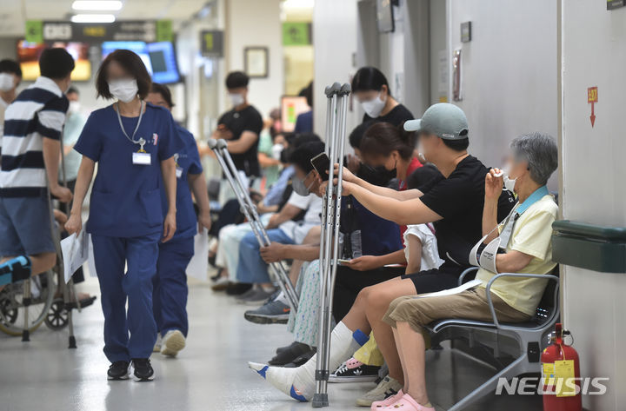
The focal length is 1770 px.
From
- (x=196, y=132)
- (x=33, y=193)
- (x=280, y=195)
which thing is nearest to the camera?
(x=33, y=193)

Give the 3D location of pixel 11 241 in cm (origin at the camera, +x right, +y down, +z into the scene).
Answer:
(-181, 22, 1066)

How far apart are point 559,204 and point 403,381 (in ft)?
4.53

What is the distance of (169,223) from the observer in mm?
9430

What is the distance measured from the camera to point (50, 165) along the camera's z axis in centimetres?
1042

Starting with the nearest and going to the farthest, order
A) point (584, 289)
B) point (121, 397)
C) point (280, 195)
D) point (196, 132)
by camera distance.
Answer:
point (584, 289) → point (121, 397) → point (280, 195) → point (196, 132)

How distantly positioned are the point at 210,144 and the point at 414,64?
387 centimetres

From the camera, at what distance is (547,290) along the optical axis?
7.41 m

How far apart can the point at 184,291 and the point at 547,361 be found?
437 centimetres

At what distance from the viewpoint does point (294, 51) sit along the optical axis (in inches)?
1503

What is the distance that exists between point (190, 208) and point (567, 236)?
4.34 m

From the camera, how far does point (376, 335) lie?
782 cm

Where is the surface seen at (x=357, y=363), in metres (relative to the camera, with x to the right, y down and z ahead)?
(0.22, 0.79, 8.80)

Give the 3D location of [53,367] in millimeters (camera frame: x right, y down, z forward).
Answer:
(-1424, 887, 9734)

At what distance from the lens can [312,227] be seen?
39.7ft

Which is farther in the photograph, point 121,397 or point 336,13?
point 336,13

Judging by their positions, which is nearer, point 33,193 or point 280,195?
point 33,193

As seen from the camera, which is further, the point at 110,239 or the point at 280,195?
the point at 280,195

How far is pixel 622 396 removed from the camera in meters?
6.15

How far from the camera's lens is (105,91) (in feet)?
29.9

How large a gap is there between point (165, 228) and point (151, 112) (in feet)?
2.30

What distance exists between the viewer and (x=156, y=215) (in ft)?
29.6

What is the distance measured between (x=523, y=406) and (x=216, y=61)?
80.2 feet
